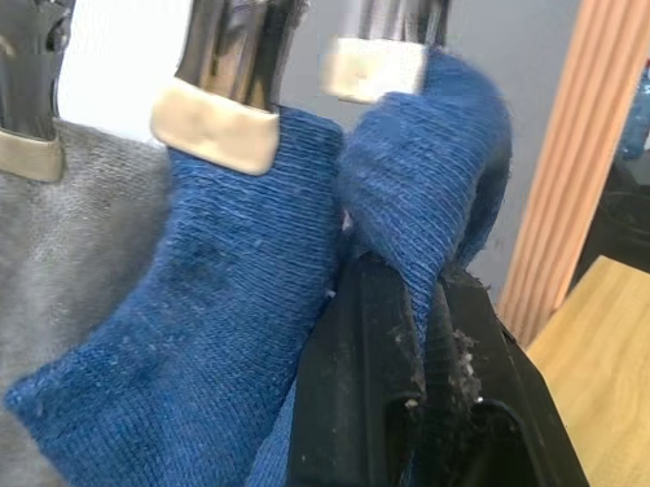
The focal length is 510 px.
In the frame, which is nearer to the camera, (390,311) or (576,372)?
(390,311)

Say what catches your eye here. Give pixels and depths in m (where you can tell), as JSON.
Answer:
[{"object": "clipped blue sock", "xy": [205, 305], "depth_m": 0.088}, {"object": "end clip", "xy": [378, 58], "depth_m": 0.094}, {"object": "light grey sock", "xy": [22, 267]}]

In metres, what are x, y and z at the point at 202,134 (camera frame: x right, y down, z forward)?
(-0.021, -0.019, 0.088)

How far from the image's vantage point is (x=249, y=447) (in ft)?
0.288

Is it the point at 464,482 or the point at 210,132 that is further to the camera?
the point at 210,132

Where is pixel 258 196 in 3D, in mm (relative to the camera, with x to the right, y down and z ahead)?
(-11, -8, 87)

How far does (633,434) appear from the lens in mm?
273

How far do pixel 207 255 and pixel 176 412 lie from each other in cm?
2.7

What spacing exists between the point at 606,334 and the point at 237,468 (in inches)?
13.05

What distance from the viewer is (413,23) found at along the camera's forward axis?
91mm

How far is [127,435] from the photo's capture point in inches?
3.49

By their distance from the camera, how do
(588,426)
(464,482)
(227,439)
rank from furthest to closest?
(588,426) > (227,439) > (464,482)

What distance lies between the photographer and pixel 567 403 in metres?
0.294

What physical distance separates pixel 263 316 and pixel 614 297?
37.2 centimetres

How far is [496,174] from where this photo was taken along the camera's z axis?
0.295 feet

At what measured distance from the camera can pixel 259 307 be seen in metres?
0.086

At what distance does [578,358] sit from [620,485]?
0.090 metres

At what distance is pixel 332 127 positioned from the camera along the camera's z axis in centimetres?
9.2
